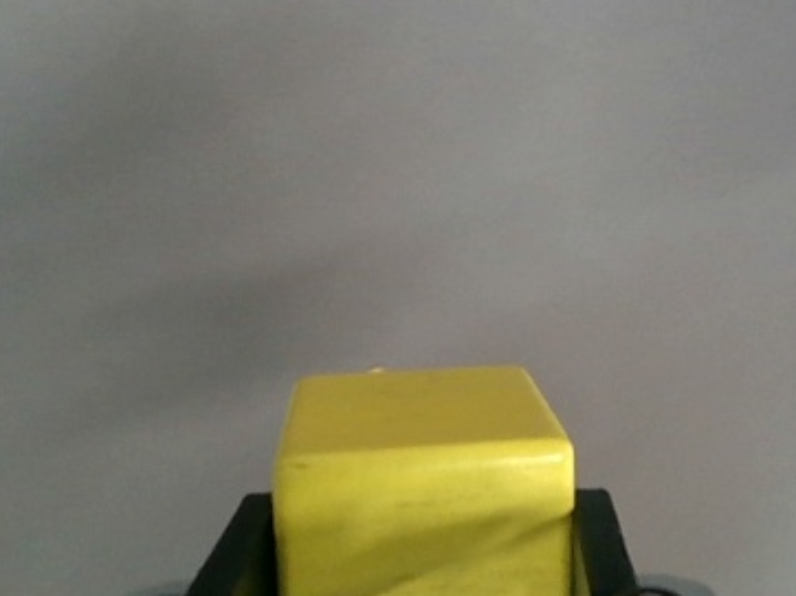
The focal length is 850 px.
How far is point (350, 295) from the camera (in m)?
0.35
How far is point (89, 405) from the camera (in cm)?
34.9
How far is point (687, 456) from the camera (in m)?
0.40
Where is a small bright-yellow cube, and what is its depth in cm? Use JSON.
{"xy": [425, 546], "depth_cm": 13.7}
